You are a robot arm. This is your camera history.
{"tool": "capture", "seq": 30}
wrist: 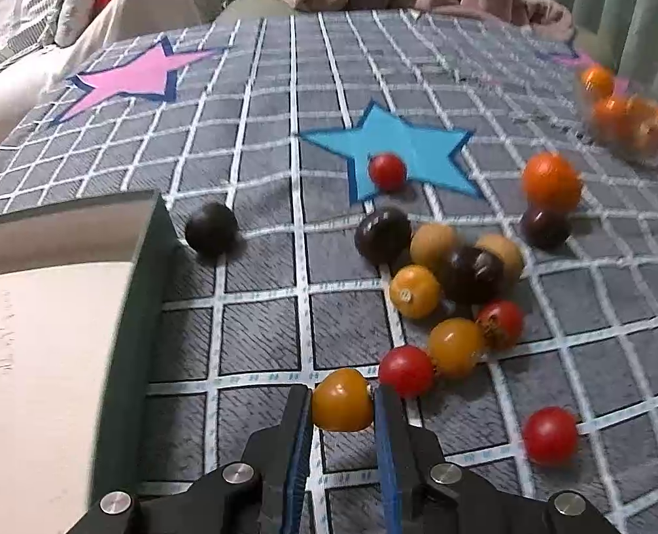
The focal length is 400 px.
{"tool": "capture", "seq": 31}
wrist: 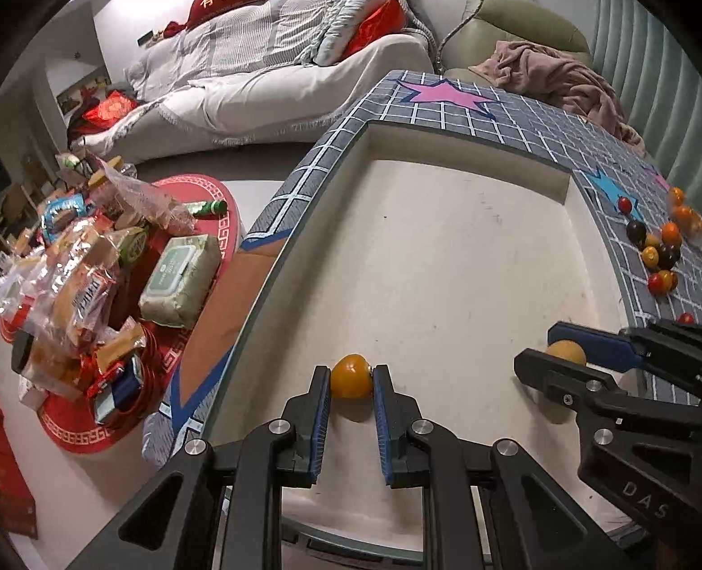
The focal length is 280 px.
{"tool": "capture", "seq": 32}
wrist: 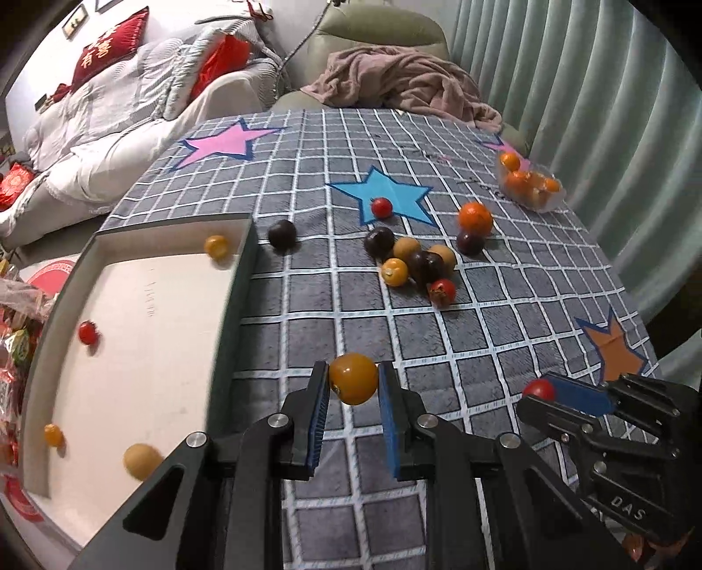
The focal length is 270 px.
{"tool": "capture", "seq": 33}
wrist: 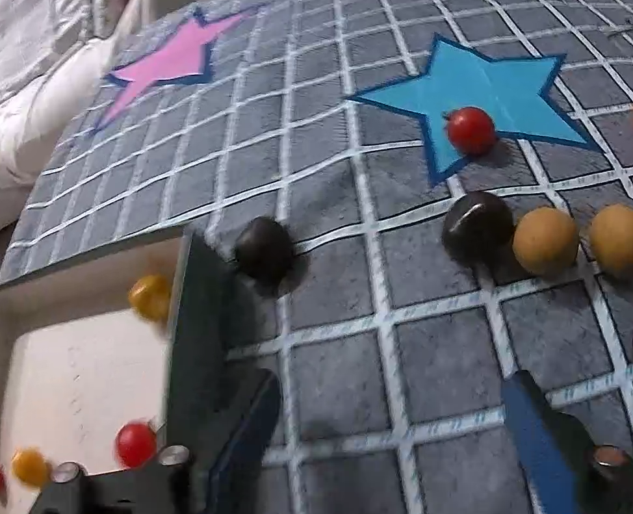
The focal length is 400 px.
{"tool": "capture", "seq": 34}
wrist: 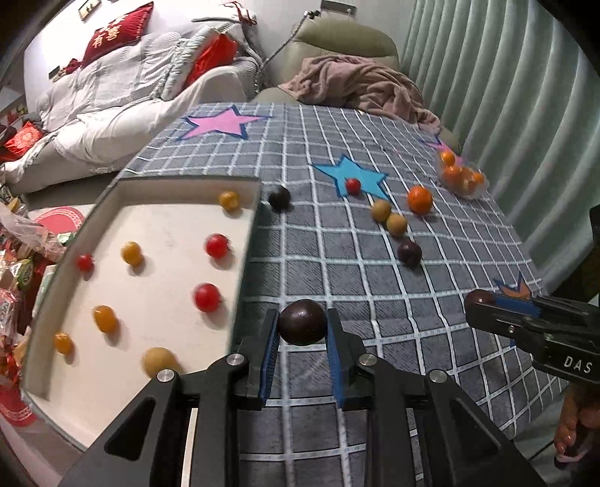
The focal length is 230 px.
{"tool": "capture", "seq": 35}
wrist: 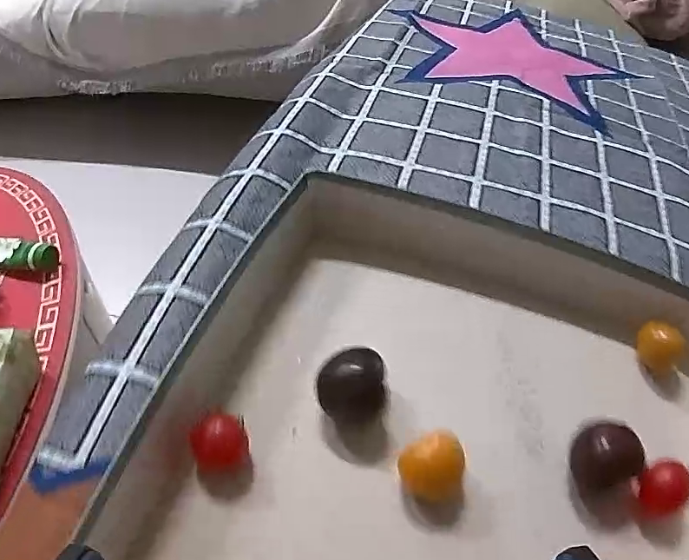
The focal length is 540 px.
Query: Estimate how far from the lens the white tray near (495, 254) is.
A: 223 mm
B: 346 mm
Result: A
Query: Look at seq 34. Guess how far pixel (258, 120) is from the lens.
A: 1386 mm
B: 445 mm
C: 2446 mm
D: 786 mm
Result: B
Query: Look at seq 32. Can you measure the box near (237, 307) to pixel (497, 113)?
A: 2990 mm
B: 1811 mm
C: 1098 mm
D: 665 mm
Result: C
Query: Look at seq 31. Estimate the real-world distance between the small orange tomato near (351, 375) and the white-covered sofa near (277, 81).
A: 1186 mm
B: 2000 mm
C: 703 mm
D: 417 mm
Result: A
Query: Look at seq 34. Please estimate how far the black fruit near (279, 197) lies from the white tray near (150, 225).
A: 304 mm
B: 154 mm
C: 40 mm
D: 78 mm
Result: B
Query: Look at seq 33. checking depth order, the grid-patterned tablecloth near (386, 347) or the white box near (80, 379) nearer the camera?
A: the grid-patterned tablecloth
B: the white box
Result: A
